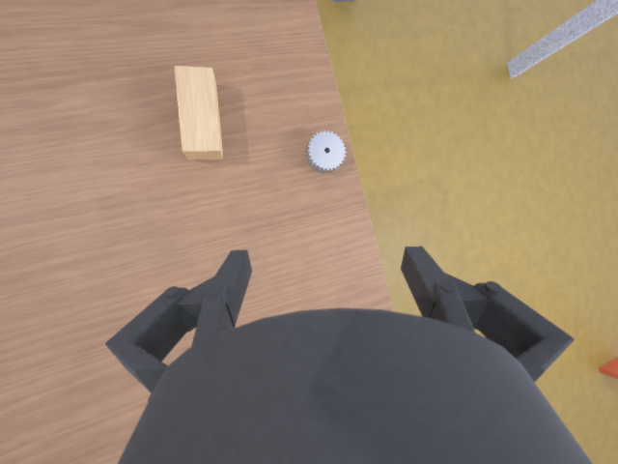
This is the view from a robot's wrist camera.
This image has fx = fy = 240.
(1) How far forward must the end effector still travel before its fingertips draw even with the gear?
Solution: 8 inches
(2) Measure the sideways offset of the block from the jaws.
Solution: 5 inches to the left
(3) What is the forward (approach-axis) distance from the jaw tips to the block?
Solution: 7 inches
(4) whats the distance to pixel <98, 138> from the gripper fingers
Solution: 11 inches
